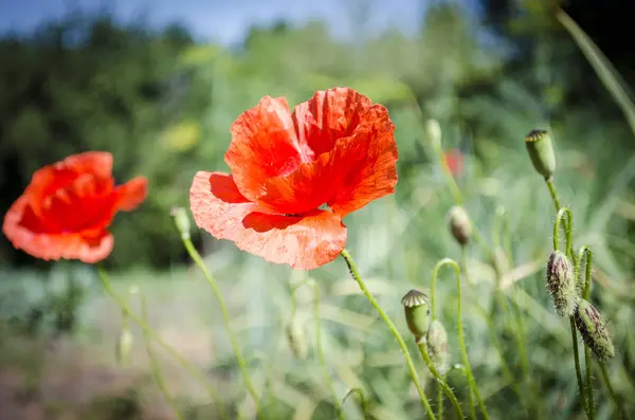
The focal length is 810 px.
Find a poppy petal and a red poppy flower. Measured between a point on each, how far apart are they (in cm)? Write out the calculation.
Poppy petal: pixel (265, 225), depth ≈ 27.0 cm
Red poppy flower: pixel (297, 177), depth ≈ 26.6 cm
Difference in the image plane ≈ 1.9 cm
Depth difference = 27.0 − 26.6 = 0.4 cm
Straight-line distance = √(difference in the image plane² + depth difference²) = √(1.9² + 0.4²) = 1.9 cm
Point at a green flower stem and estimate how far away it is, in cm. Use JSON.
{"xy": [225, 320], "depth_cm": 31.7}
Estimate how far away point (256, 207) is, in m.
0.274
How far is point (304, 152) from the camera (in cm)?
30.1
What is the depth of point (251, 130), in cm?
28.6
